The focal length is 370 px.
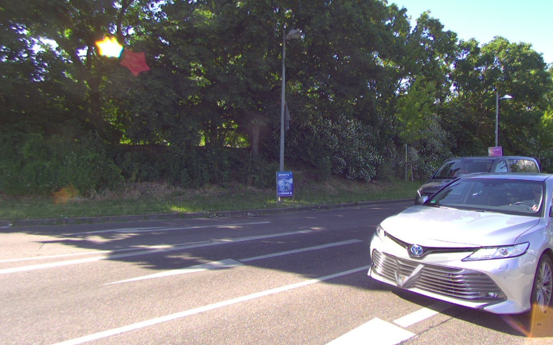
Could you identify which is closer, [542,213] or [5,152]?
[542,213]

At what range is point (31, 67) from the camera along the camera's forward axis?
14.1 metres

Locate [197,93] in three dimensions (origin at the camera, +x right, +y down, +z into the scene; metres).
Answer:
(-2.89, -2.81, 13.66)

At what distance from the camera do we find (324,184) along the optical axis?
717 inches

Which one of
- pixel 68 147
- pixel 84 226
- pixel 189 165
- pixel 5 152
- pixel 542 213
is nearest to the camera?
pixel 542 213

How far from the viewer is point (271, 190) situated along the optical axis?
1587cm

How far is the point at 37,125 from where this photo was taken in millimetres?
14134

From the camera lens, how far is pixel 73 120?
1432 centimetres

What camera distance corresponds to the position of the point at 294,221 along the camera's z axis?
33.6 ft

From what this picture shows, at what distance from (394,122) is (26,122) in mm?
21269

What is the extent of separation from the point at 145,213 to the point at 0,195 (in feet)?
15.0

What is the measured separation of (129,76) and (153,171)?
3.78 meters

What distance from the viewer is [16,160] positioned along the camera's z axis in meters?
12.3

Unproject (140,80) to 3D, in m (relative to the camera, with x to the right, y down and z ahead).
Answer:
(-4.31, -2.83, 11.85)

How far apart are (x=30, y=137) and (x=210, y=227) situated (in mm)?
7969

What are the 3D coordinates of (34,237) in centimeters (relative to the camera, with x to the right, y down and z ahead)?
(-497, 128, 783)

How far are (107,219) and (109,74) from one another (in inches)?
186

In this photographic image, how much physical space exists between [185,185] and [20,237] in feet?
22.5

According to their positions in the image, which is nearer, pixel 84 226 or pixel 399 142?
pixel 84 226

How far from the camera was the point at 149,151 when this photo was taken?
49.4ft

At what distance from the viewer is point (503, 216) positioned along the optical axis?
158 inches

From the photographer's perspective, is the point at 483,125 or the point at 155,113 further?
the point at 483,125

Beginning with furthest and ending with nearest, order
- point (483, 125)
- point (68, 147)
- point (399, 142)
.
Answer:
point (483, 125), point (399, 142), point (68, 147)
